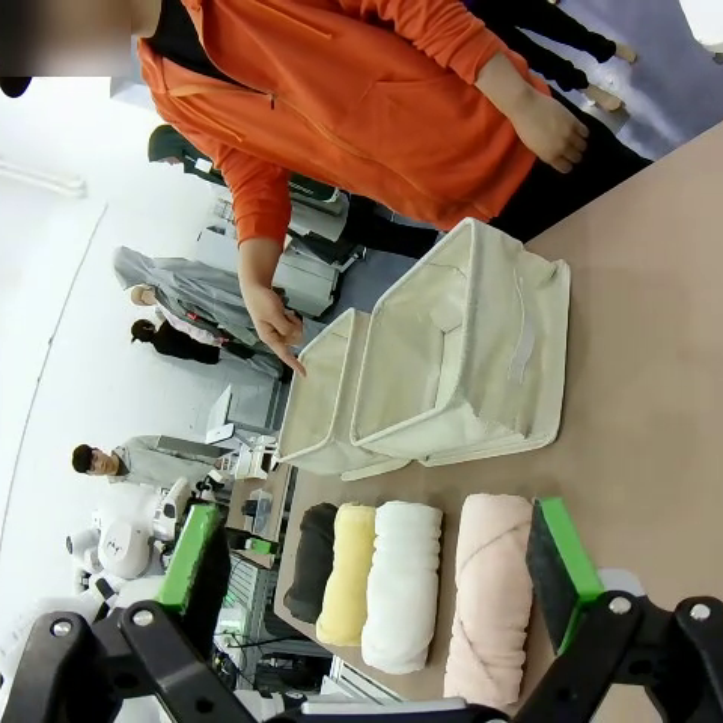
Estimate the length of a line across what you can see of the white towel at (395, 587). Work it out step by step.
True span ≈ 8.5 cm
Endpoints: (367, 584), (438, 592)
Span in pixels = sqrt((438 - 367)^2 + (592 - 584)^2) = 71 px
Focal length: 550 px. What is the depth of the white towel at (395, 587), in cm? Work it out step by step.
Depth = focal length * true span / span in pixels = 550 * 8.5 / 71 = 65.8 cm
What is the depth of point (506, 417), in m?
0.523
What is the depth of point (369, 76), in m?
0.721
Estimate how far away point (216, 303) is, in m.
2.660
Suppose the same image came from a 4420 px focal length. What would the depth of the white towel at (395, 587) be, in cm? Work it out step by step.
Depth = focal length * true span / span in pixels = 4420 * 8.5 / 71 = 529.2 cm
